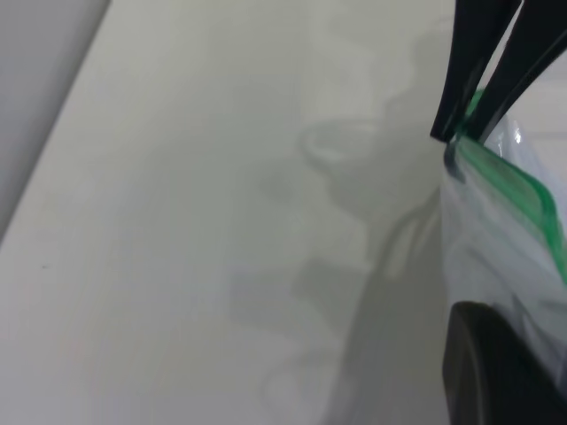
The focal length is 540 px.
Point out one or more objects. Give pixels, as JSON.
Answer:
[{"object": "bag", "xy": [504, 256]}, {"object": "strip", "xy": [523, 189]}]

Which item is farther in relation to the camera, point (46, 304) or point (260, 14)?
point (260, 14)

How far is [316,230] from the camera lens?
0.352m

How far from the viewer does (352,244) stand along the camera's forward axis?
0.341 metres

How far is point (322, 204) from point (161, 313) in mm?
124

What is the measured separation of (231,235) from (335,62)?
0.526 feet

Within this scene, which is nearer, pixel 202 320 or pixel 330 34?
pixel 202 320

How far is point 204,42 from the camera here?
442 millimetres

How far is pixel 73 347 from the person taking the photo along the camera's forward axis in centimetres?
31.9

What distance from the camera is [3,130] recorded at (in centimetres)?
40.2

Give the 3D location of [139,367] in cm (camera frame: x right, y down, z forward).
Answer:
(-8.6, 8.5, 31.2)

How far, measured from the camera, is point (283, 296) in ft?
1.104

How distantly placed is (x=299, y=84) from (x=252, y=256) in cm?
14.3

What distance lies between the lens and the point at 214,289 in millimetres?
339

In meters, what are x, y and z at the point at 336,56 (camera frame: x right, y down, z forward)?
(0.036, -0.125, 0.418)

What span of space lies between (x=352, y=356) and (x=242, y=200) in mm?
128

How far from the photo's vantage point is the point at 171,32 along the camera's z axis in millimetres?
450

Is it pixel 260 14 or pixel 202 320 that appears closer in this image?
pixel 202 320
